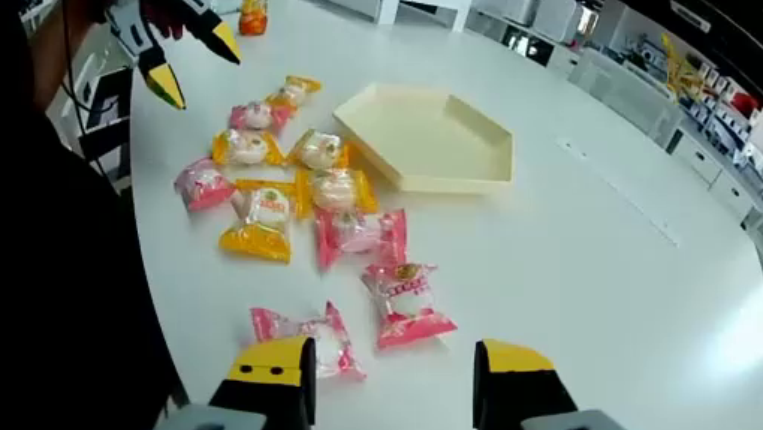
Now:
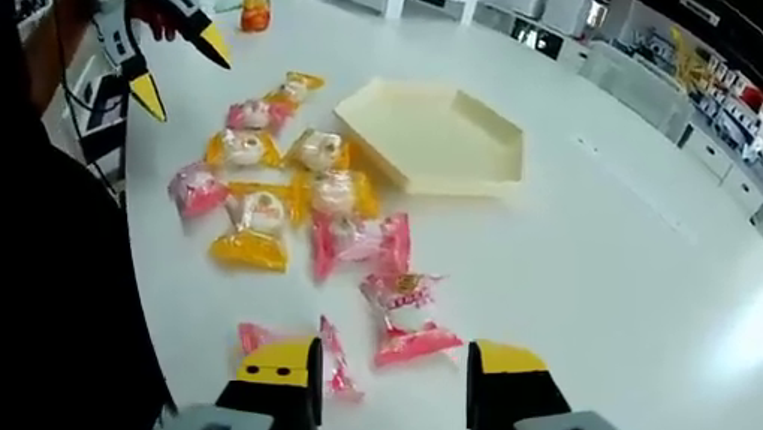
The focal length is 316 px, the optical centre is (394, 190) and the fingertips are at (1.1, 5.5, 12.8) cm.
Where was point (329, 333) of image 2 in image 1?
[335, 317]
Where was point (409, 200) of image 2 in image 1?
[404, 197]
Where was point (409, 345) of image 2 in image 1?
[408, 329]
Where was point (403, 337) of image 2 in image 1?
[402, 322]
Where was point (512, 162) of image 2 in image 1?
[501, 163]
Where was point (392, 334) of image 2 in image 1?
[393, 319]
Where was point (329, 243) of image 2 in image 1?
[332, 236]
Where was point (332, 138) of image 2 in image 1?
[332, 139]
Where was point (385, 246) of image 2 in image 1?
[384, 239]
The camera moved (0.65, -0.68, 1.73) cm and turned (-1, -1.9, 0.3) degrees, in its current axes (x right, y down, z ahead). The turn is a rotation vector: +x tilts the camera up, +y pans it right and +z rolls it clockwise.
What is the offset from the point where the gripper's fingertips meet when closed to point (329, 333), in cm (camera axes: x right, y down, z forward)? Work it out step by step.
In image 1: (335, 317)
Lens distortion: too large to triangulate
Depth ~ 15.1 cm
Right of the camera ~ -3.4 cm
Down from the camera ~ 7.5 cm
Offset = (right, down, depth) - fingertips = (-3.4, 7.5, 15.1) - (1.1, 5.5, 12.8) = (-4.5, 2.0, 2.3) cm
Between the fingers? no
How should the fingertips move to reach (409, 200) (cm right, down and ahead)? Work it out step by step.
In image 1: (404, 197)
Lens distortion: small
With the camera's turn undone = (404, 197) rotated by (1, 1.9, -0.3) degrees = (415, 191)
Parallax in y = 191 - 200 = -9 px, too small to triangulate
Depth ~ 27.3 cm
Right of the camera = (x - centre x) * depth / focal length = (409 - 394) * 27.3 / 316 = 1.3 cm
Down from the camera = (y - centre y) * depth / focal length = (200 - 190) * 27.3 / 316 = 0.9 cm
Offset = (right, down, depth) - fingertips = (1.3, 0.9, 27.3) - (1.1, 5.5, 12.8) = (0.2, -4.6, 14.5) cm
Between the fingers? no
